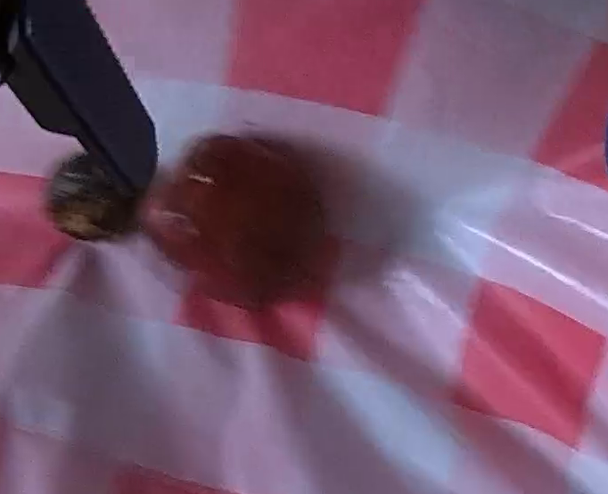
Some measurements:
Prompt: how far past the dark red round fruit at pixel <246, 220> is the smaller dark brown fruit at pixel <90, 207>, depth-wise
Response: 3.0 cm.

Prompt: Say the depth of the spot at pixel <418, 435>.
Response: 18.7 cm.

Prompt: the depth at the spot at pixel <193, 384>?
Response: 18.9 cm.

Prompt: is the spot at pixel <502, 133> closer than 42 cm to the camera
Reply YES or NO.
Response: YES.

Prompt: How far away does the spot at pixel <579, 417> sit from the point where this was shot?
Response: 18.2 cm.

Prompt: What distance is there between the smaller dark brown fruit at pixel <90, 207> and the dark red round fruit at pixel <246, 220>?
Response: 7.2 cm.

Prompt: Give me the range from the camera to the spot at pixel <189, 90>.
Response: 18.8 cm.

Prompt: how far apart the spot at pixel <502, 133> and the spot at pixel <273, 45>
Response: 8.5 cm.

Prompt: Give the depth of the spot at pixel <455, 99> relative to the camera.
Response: 17.9 cm.

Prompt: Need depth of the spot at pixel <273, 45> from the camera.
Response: 17.3 cm.

